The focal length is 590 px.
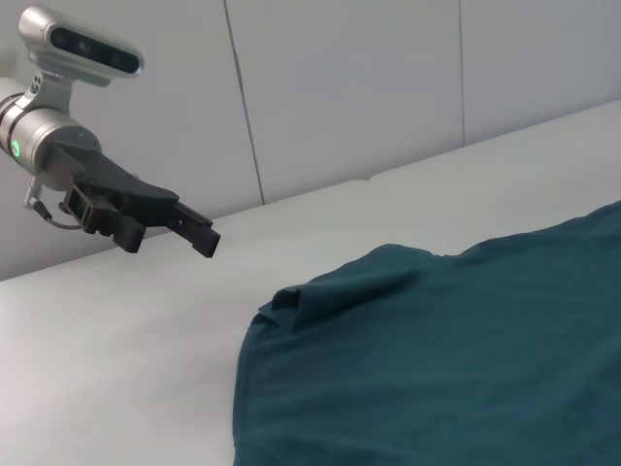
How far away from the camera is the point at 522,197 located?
809 mm

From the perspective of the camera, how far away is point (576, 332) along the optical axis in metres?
0.502

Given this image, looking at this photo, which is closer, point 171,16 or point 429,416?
point 429,416

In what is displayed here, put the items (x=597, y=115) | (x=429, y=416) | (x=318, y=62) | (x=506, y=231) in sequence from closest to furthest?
(x=429, y=416)
(x=506, y=231)
(x=318, y=62)
(x=597, y=115)

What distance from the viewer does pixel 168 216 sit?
0.486 meters

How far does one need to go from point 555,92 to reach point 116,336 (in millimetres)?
911

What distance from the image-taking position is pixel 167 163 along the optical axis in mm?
838

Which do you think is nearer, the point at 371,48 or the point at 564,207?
the point at 564,207

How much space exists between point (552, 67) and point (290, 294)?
0.786m

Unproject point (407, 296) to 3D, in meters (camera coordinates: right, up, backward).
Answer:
(0.089, -0.060, -0.576)

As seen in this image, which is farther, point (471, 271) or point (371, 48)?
point (371, 48)

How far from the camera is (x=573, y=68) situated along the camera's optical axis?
1117mm

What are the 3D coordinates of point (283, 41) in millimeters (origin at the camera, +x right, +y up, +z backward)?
(-47, 277, -844)

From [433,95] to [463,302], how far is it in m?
0.528

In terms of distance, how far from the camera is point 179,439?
1.490 ft

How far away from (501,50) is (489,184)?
0.294 metres

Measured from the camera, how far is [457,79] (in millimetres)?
1004

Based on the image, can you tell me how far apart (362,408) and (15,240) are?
57.3 cm

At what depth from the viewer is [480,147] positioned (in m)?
1.050

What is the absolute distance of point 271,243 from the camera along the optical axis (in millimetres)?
781

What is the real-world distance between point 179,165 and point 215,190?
6.7cm

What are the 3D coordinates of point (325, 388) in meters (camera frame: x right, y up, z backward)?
(0.007, -0.124, -0.474)

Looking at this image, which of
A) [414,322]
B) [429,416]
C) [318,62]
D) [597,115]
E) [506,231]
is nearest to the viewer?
[429,416]
